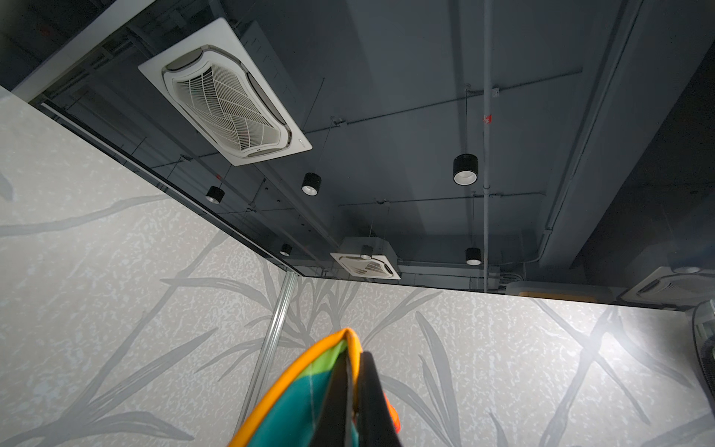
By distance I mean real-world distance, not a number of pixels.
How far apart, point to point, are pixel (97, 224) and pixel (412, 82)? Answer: 2.45 m
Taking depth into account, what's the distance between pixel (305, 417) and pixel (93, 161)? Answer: 0.63 m
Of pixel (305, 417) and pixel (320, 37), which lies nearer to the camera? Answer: Pixel (305, 417)
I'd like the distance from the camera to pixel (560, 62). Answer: 1.95 m
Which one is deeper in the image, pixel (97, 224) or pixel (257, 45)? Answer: Pixel (257, 45)
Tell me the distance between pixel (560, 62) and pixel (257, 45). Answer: 2.27 m
